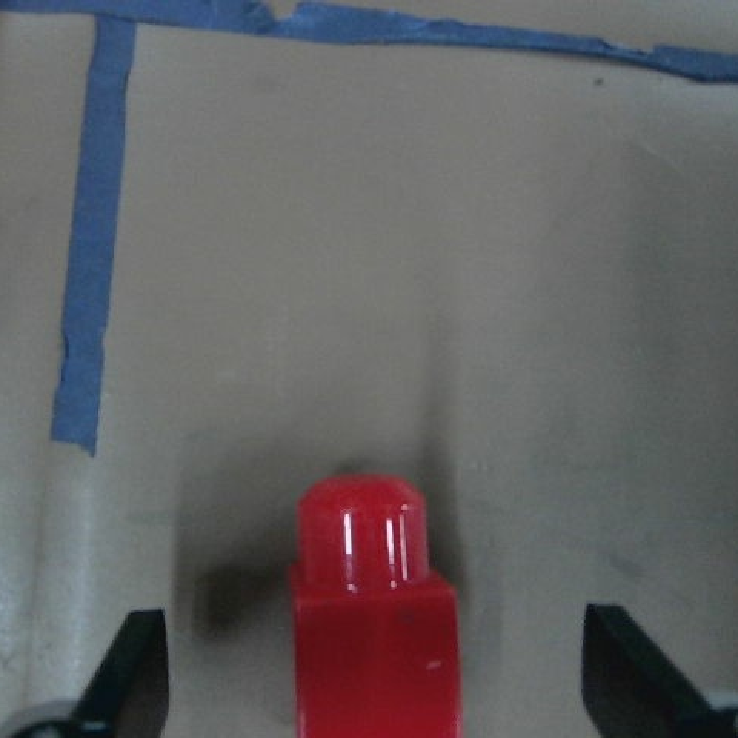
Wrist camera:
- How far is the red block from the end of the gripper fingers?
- Distance from the fingertips to the red block: 0.026 m.
